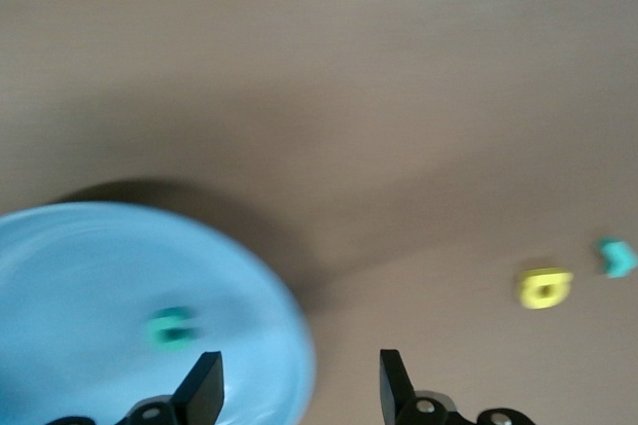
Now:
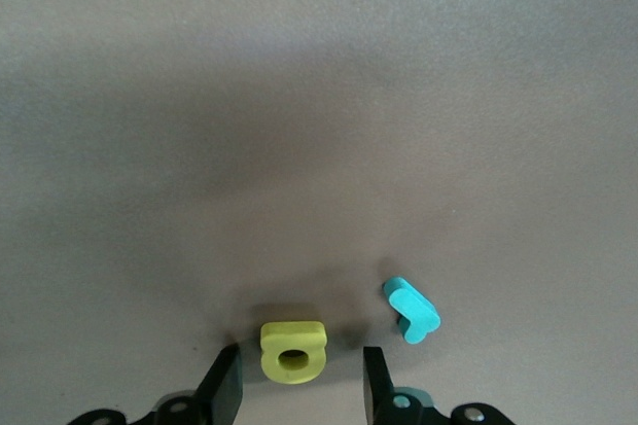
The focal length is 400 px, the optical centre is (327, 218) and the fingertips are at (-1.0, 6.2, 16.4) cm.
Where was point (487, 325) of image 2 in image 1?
out of view
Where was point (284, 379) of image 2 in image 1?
[534, 305]
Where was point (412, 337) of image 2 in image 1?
[613, 273]
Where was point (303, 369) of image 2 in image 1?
[547, 298]
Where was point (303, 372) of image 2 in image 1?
[547, 300]
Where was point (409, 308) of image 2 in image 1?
[614, 255]
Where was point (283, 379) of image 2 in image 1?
[533, 305]
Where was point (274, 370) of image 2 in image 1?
[527, 300]
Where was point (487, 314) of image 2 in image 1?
out of view
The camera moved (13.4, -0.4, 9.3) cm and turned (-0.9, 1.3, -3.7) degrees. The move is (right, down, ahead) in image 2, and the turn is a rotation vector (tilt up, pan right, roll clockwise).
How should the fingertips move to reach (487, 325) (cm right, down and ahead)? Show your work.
Match in image 1: out of view, so can't triangulate
Estimated depth ≈ 16.1 cm
Right of the camera = (x − centre x) × depth / focal length = (487 − 327) × 16.1 / 400 = 6.4 cm
Down from the camera = (y − centre y) × depth / focal length = (325 − 218) × 16.1 / 400 = 4.3 cm
From the fingertips = (right, down, depth) − fingertips = (6.4, 4.3, 16.1) − (-1.0, 6.2, 16.4) = (7.4, -1.9, -0.3) cm
Between the fingers? no
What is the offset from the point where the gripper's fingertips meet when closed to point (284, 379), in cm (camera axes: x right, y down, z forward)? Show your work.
Match in image 1: (534, 305)
Lens distortion: small
With the camera's turn undone = (534, 305) rotated by (0.9, -1.3, 3.7) degrees = (516, 310)
Shift in x = 516 − 284 = 232 px
Pixels from centre = 516 − 327 = 189 px
Depth = (focal length × move right − pixels from centre × move ahead) / shift = (400 × 13.4 − 189 × 9.3) / 232 = (5360 − 1757.7) / 232 = 3602.3 / 232 = 15.5 cm
Right of the camera = (x − centre x) × depth / focal length = (284 − 327) × 15.5 / 400 = -1.7 cm
Down from the camera = (y − centre y) × depth / focal length = (379 − 218) × 15.5 / 400 = 6.2 cm
From the fingertips = (right, down, depth) − fingertips = (-1.7, 6.2, 15.5) − (-1.0, 6.2, 16.4) = (-0.7, 0.0, -0.9) cm
Between the fingers? yes
